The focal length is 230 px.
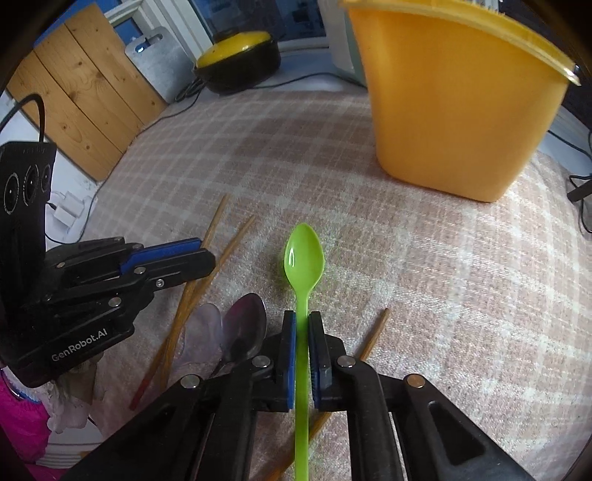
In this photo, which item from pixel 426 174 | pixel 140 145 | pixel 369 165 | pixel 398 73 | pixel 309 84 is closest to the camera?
pixel 398 73

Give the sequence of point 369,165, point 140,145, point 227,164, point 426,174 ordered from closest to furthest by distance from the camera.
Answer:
point 426,174, point 369,165, point 227,164, point 140,145

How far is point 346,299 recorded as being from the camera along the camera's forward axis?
5.46 inches

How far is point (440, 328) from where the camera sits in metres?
0.115

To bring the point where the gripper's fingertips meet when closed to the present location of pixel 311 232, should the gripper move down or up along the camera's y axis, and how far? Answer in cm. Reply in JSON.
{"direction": "up", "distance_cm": 5.2}

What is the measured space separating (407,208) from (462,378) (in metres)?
0.124

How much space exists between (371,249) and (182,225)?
17.6 centimetres

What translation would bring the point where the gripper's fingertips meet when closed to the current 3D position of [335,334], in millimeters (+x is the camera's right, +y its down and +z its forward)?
(21, 11, 3)

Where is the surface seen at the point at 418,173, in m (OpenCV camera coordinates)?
(0.087, -0.061, 0.141)

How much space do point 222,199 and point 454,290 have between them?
204mm

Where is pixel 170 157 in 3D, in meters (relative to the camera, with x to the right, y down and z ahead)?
(-0.190, -0.148, 0.275)

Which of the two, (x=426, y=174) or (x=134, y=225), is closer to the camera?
(x=426, y=174)

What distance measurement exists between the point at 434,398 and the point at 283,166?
202mm

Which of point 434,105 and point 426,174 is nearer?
point 434,105

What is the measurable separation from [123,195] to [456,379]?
1.502ft

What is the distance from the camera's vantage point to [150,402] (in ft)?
0.459

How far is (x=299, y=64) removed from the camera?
1.017 feet

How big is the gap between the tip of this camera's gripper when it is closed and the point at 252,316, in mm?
31

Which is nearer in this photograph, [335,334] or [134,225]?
[335,334]

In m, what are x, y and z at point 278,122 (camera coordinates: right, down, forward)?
(-0.023, -0.157, 0.231)

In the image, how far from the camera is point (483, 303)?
0.362 feet

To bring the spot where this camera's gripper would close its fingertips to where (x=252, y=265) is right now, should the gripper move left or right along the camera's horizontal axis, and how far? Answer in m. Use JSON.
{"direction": "left", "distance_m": 0.035}

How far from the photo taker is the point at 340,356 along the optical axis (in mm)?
83

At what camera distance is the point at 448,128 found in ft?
0.303

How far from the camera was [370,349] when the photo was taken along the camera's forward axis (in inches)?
4.76

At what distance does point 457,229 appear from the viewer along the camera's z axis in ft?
0.439

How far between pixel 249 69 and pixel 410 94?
0.320m
